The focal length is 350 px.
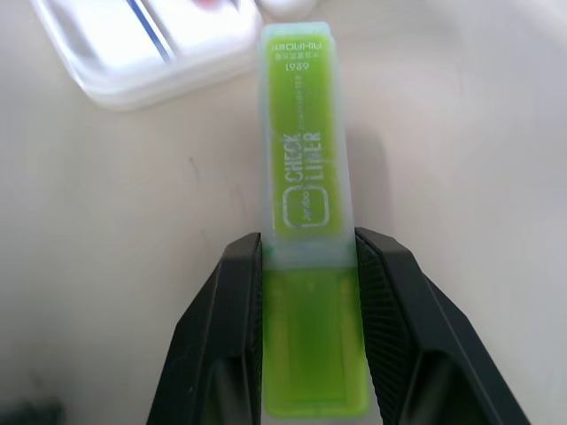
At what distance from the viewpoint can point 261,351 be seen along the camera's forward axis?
0.250 ft

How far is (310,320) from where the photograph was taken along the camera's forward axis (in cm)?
8.3

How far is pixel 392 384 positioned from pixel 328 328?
0.020 m

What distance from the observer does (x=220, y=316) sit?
64 millimetres

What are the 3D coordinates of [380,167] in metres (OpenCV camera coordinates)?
(0.034, -0.015, 0.117)

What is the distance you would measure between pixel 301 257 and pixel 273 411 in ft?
0.118

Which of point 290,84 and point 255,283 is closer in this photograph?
point 255,283

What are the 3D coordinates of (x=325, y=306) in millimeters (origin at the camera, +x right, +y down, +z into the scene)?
(11, 23, 83)

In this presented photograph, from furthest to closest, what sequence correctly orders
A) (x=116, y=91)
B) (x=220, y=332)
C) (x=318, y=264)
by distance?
(x=116, y=91)
(x=318, y=264)
(x=220, y=332)

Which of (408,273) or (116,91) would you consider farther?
(116,91)

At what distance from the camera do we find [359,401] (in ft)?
0.258

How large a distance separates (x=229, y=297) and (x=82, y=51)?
11.4 cm

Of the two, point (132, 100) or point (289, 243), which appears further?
point (132, 100)

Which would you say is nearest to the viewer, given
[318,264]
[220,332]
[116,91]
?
[220,332]

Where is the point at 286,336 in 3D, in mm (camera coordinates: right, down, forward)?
(2, 30, 83)

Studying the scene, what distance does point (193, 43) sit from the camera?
12.9cm

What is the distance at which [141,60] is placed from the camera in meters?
0.126

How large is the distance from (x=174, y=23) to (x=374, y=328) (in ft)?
0.425

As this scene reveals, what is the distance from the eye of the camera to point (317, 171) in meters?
0.091

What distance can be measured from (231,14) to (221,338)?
4.95 inches

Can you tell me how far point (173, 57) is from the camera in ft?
0.415

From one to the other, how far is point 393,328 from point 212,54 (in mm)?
112

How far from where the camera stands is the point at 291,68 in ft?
0.330
